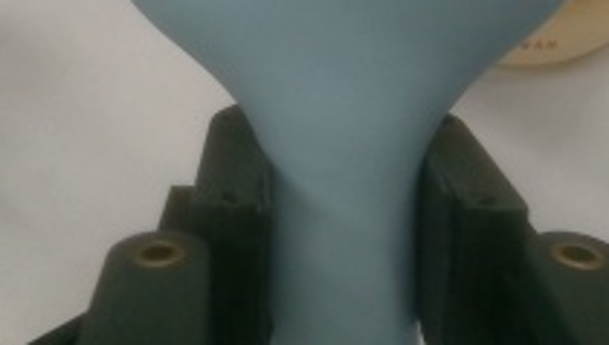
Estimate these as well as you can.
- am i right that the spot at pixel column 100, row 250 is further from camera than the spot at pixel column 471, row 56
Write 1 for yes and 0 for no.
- 1
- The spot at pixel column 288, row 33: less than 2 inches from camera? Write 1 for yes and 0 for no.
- 0
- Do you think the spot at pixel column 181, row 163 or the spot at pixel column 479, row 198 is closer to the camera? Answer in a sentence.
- The spot at pixel column 479, row 198 is nearer the lens.
